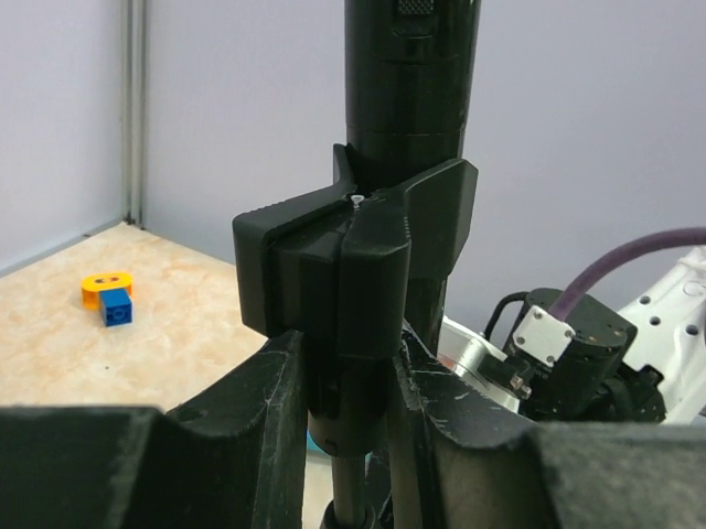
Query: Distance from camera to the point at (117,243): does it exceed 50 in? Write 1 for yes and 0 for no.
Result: 0
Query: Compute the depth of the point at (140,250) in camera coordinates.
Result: Close to 76.7 cm.
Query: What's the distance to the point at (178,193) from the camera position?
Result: The camera is 85.6 cm from the point at (178,193).
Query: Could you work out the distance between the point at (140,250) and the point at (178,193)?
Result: That's roughly 14.1 cm.
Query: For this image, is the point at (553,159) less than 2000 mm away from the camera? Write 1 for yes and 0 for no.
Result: 1
